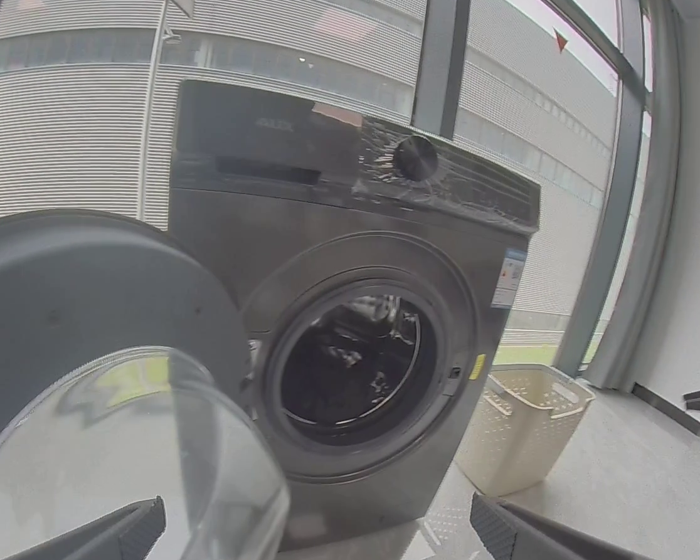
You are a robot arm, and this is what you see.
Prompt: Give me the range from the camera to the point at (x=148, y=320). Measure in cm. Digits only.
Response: 18.8

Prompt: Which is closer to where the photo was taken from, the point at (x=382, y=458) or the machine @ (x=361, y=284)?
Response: machine @ (x=361, y=284)

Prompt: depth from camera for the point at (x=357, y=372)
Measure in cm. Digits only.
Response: 61.1

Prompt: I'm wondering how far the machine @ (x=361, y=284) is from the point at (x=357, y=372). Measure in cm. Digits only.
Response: 23.5

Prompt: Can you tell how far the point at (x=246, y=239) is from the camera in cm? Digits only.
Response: 36.5

